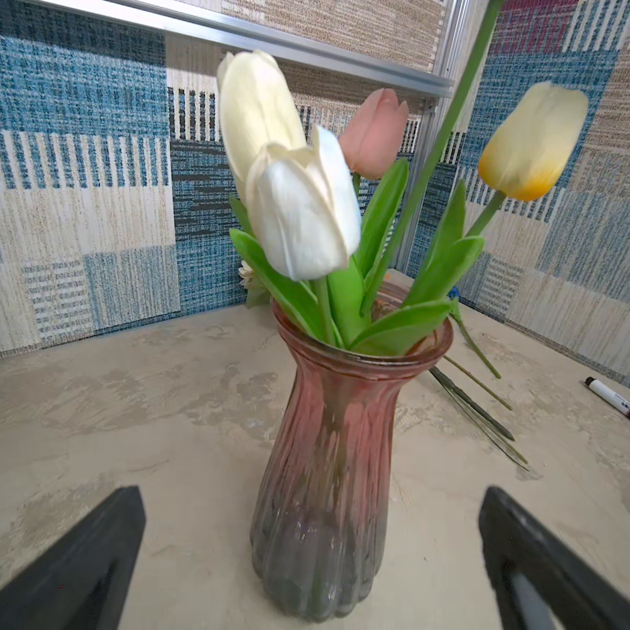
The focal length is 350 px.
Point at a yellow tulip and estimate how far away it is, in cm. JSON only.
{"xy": [525, 156], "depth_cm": 14.6}
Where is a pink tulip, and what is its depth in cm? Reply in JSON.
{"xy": [375, 132], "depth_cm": 18.9}
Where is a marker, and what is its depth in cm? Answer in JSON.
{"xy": [602, 390], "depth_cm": 51.9}
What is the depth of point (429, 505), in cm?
34.0
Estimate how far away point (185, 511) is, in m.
0.303
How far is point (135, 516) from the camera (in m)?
0.092
